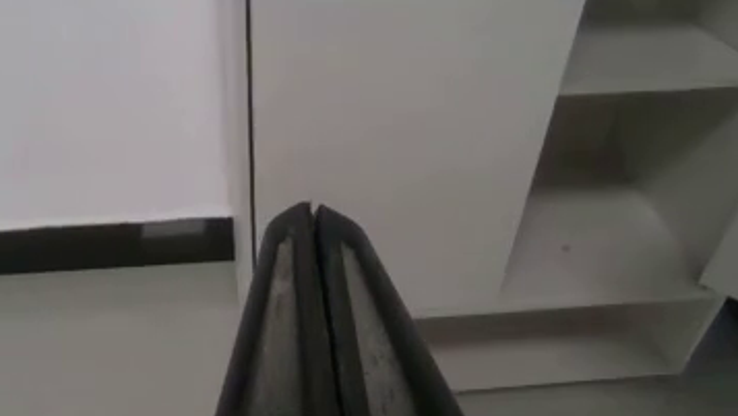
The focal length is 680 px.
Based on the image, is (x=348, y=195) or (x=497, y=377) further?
(x=497, y=377)

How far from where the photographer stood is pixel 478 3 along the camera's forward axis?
481 mm

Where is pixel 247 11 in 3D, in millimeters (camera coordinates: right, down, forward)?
(-81, -128, 440)

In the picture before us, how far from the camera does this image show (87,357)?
708mm

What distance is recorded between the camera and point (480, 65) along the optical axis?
0.509 meters

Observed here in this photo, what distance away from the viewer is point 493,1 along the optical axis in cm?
48.3

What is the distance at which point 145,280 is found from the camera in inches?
31.41

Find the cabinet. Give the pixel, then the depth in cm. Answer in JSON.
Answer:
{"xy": [426, 65], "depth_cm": 49.8}

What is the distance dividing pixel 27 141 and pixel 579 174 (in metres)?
0.631

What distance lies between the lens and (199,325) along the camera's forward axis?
30.05 inches

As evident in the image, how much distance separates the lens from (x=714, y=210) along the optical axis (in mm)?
695

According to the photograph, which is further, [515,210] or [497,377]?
[497,377]

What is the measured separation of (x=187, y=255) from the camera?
83.1 centimetres

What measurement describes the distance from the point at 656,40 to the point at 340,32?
0.375m

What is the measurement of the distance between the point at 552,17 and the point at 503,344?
1.310 ft

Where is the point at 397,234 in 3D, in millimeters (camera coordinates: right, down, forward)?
(22, 24, 587)

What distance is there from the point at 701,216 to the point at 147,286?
1.981ft

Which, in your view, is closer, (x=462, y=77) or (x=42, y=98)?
(x=462, y=77)
